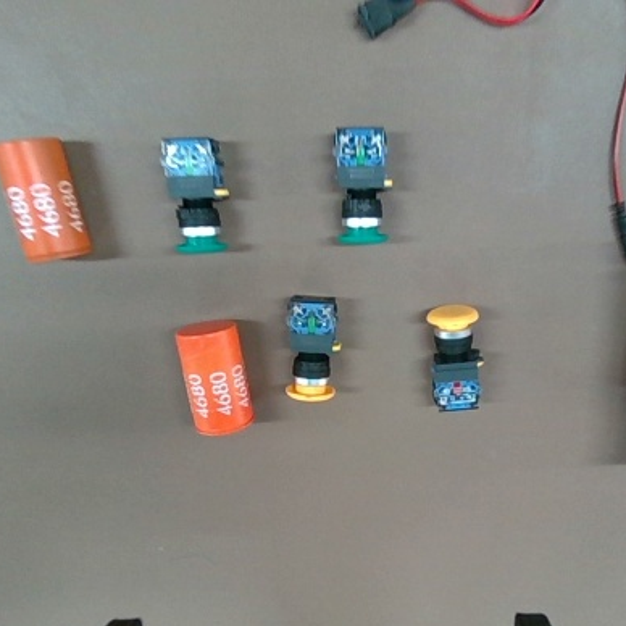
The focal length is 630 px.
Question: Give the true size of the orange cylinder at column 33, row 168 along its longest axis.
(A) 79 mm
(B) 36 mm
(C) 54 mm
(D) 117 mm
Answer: A

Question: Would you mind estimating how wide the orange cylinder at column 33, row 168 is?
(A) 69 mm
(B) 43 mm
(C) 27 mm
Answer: B

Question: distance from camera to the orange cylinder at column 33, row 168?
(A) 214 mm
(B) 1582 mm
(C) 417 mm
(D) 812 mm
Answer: C

